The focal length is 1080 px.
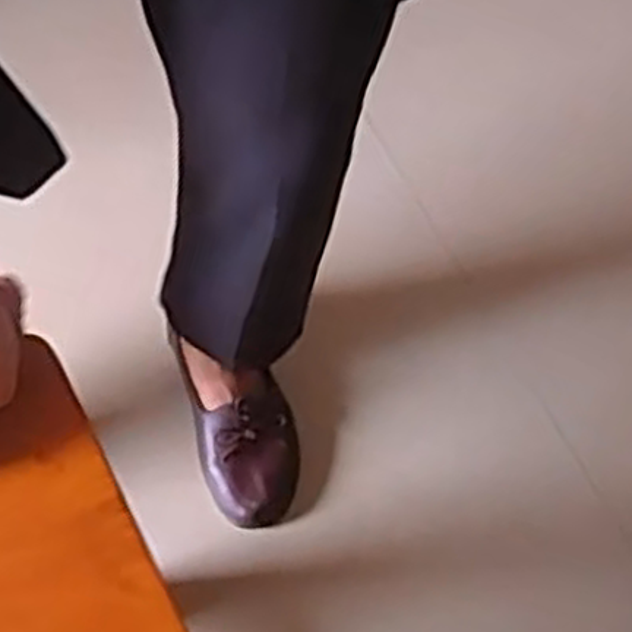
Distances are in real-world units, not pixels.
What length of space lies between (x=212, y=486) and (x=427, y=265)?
0.30 meters

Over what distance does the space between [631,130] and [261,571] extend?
556 mm

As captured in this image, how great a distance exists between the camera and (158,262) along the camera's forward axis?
948 mm

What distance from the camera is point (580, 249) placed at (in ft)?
3.71

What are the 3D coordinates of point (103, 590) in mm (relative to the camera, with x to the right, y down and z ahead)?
(-105, 136, 520)

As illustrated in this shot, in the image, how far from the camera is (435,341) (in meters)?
1.09

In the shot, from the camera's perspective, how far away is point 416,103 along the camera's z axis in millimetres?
1018

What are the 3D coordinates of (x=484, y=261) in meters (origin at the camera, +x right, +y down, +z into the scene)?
(0.165, -0.052, 1.100)

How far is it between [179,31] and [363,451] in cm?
54.4

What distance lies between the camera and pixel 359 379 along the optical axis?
1058 millimetres

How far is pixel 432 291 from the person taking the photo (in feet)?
3.56

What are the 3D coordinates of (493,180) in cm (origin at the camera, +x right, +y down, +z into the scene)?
(16.9, -12.7, 108.0)

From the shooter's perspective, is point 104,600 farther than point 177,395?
No

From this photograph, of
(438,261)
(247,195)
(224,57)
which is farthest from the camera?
(438,261)

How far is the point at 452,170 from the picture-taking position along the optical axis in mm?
1062

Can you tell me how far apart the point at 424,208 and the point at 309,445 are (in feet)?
0.82

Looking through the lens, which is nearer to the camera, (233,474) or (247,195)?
(247,195)

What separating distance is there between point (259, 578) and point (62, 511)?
0.49 m

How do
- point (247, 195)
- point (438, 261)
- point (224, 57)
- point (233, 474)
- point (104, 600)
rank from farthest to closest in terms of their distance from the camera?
point (438, 261) → point (233, 474) → point (247, 195) → point (224, 57) → point (104, 600)

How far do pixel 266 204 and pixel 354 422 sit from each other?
42.4 cm

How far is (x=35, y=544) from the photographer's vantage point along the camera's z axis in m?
0.53

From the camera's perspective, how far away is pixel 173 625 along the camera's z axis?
1.684 feet

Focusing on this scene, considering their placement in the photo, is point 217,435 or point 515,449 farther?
point 515,449
